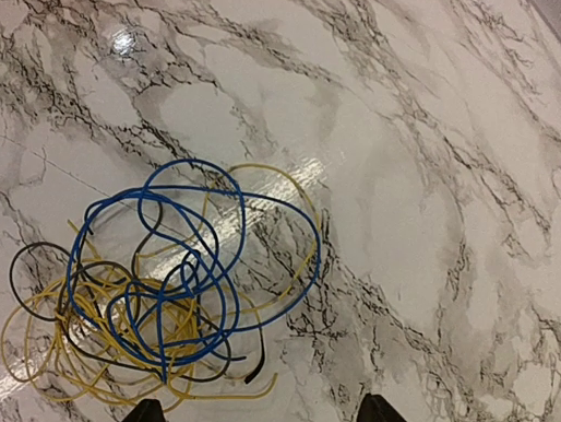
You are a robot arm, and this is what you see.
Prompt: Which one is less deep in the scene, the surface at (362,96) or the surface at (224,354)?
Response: surface at (224,354)

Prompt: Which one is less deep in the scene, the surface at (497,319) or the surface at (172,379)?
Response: surface at (172,379)

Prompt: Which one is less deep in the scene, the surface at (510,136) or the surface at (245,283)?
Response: surface at (245,283)

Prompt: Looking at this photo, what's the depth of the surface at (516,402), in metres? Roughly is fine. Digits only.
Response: 0.23

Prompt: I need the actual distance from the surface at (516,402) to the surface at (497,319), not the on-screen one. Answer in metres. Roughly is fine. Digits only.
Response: 0.08

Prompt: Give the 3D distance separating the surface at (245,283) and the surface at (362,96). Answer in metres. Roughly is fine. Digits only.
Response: 0.15

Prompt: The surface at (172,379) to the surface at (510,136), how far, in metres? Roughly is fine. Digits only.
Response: 0.30

